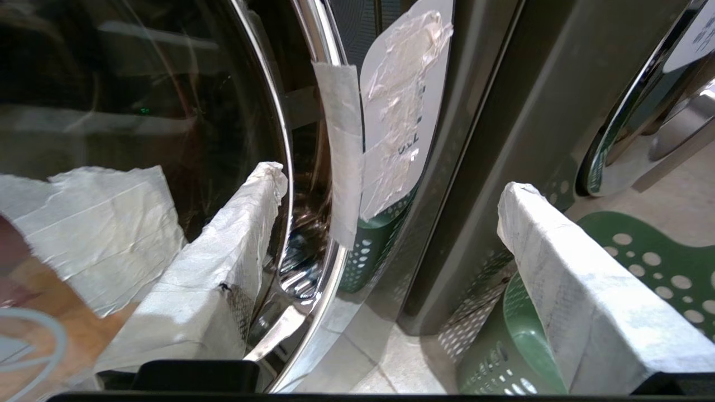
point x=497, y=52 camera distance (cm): 22.2
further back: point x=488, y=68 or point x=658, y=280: point x=658, y=280
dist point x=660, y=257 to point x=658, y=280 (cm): 3.3
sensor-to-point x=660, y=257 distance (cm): 44.2
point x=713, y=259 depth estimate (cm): 40.8
